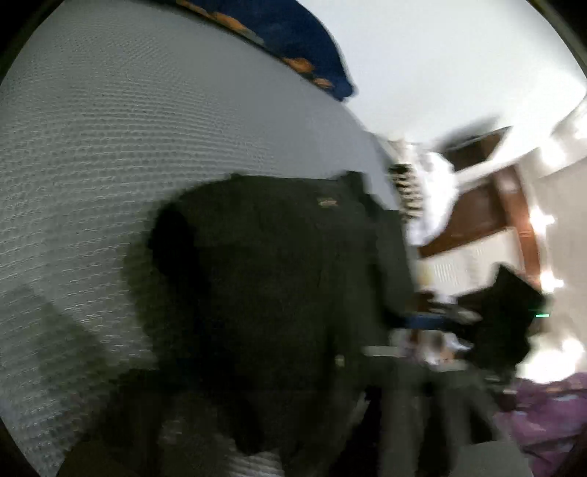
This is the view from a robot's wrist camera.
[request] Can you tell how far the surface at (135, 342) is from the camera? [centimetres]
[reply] Looking through the camera, the surface at (135, 342) is about 8.9 centimetres away.
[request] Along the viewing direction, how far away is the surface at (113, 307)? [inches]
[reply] The depth of the surface at (113, 307) is 3.4 inches.
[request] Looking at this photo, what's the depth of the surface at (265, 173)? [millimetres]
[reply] From the viewpoint of this photo, the surface at (265, 173) is 215 millimetres away.
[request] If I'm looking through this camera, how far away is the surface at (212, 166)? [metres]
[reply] From the lens, the surface at (212, 166) is about 0.166 metres away.
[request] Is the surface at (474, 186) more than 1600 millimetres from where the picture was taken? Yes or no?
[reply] Yes
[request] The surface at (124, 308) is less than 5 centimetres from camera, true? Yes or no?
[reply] No
